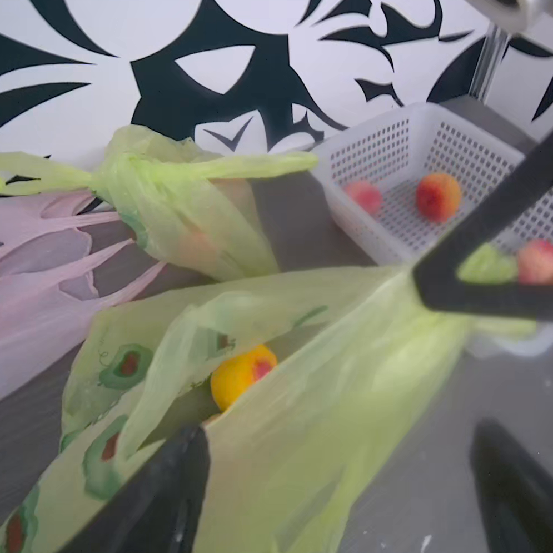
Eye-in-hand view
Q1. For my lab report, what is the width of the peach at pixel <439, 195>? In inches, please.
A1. 2.5 inches

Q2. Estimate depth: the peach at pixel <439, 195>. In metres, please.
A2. 0.534 metres

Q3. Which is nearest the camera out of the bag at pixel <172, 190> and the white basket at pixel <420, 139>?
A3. the bag

